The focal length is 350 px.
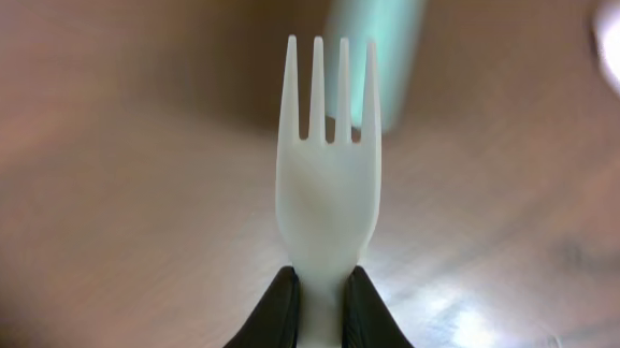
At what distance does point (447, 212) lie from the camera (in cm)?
16.8

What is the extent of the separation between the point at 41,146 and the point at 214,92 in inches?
3.76

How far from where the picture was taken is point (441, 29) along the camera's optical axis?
154 millimetres

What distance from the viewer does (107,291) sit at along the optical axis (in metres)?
0.191

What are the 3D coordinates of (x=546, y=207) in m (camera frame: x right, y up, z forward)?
(0.114, -0.016, 0.164)

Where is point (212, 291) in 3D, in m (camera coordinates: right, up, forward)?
(-0.051, -0.062, 0.186)

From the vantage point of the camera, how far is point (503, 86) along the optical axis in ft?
0.512

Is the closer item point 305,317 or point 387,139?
point 305,317

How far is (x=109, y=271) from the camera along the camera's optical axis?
18.9cm

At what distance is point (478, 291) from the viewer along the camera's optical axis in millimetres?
174

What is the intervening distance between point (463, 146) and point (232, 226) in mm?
120

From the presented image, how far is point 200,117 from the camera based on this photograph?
0.559 ft

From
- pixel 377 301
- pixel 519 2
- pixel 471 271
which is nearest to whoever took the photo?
pixel 377 301

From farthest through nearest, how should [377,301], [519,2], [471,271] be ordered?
[471,271], [519,2], [377,301]

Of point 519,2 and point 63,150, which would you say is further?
point 63,150

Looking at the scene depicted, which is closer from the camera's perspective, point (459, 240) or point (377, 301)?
point (377, 301)

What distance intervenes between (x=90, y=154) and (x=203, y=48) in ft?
0.261

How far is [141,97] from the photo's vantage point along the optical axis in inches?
6.73

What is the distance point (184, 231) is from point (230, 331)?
6.0 cm

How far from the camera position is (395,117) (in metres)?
0.163

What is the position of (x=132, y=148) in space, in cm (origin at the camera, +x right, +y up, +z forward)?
(-8.9, 1.3, 17.6)

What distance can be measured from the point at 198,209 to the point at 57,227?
7.8 cm

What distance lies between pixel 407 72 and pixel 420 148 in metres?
0.036
